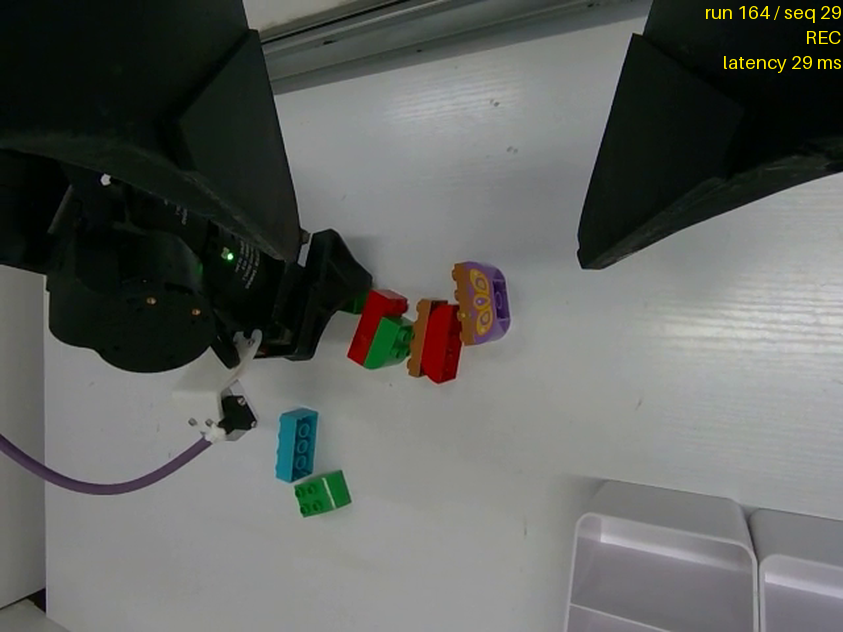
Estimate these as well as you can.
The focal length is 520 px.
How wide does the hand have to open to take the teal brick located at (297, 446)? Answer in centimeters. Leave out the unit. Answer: 3.5
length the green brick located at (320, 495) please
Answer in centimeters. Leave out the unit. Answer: 4.9
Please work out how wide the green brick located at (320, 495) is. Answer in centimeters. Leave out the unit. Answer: 3.3
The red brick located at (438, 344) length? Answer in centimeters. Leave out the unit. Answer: 6.2
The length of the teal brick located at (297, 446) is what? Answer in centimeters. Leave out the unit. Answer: 7.0
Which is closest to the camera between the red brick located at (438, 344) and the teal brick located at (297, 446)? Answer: red brick
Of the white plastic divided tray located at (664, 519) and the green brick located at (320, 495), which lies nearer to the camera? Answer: white plastic divided tray
